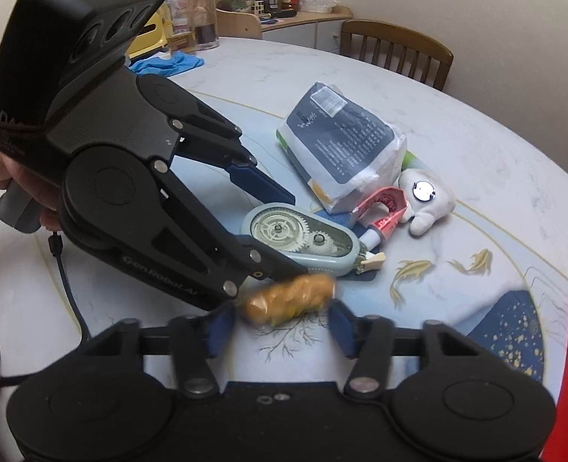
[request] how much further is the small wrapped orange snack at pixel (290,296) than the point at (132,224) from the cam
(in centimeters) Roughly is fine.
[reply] 6
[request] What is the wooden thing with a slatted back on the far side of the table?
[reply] A chair.
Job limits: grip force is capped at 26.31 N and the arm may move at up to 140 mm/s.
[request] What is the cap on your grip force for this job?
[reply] My grip force is capped at 26.31 N.
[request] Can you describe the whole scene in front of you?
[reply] I'm looking at a round table with a pale, marble-like top decorated with blue and gold patterns, with a few small items gathered in the middle. A second black gripper reaches in from the left, held by a person's hand. A wooden chair stands on the far side of the table.
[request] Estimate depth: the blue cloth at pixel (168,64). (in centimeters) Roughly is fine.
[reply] 43
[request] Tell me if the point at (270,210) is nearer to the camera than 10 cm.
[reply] no
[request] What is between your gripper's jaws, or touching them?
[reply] A small orange-brown item, blurry.
